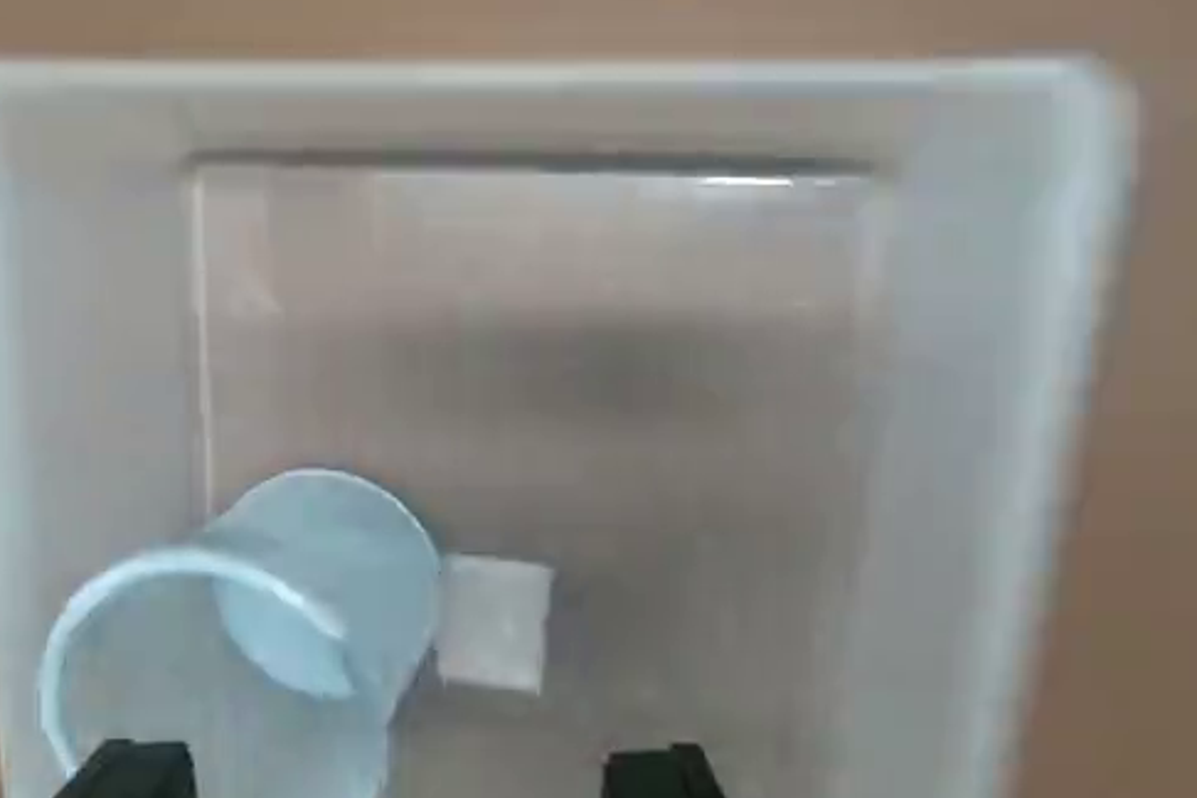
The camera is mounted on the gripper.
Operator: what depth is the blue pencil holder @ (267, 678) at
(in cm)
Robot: 34 centimetres.
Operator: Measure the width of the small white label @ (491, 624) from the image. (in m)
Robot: 0.03 metres wide.
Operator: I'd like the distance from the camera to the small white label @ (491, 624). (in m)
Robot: The small white label @ (491, 624) sits about 0.32 metres away.
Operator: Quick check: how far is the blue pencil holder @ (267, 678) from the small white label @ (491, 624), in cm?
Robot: I get 8 centimetres.
